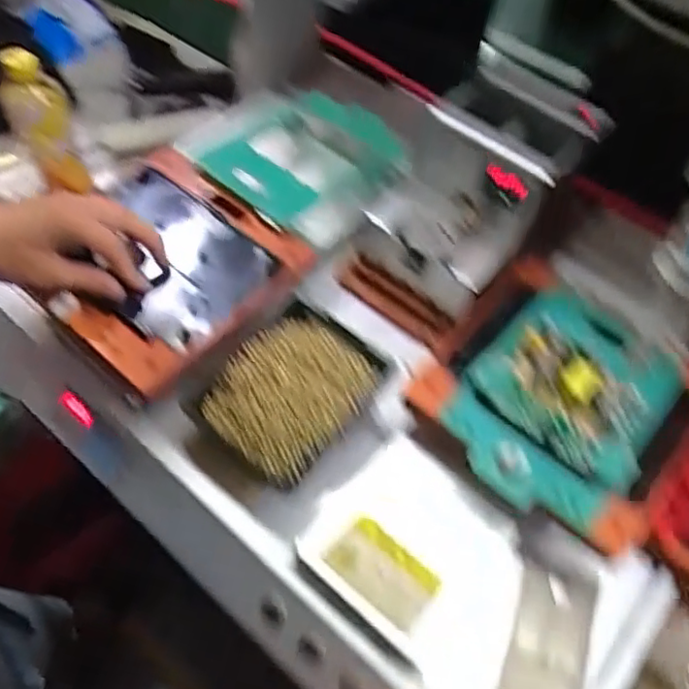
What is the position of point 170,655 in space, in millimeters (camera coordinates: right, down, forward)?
(-360, 643, 1301)

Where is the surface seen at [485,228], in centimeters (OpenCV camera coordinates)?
(12.7, -10.4, 56.6)

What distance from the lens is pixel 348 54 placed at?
2.646 feet

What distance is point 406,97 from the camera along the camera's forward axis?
75.7 cm

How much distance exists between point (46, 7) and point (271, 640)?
958 mm

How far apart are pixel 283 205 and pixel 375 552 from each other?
0.339m

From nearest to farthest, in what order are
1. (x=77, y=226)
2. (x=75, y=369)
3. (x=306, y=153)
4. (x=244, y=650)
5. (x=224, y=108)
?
1. (x=77, y=226)
2. (x=75, y=369)
3. (x=306, y=153)
4. (x=224, y=108)
5. (x=244, y=650)

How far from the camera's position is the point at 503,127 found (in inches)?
21.55

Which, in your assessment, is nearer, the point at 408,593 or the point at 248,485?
the point at 408,593

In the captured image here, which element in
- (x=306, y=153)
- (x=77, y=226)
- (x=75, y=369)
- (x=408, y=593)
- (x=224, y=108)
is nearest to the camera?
(x=408, y=593)

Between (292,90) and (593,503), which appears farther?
(292,90)

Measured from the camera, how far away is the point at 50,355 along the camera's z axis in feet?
1.844

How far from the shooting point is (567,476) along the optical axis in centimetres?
46.0

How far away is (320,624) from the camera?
45.7cm

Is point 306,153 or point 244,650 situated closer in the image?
point 306,153

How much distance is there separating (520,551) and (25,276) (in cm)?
43.2

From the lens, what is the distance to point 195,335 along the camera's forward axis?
0.506m

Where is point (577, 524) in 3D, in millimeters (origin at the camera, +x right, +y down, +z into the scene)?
(169, 131, 456)

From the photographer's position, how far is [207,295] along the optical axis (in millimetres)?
543

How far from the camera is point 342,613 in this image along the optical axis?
0.452 metres

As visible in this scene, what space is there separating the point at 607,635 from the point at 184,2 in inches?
39.85

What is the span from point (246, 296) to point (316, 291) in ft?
0.332

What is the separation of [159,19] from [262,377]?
2.762 ft
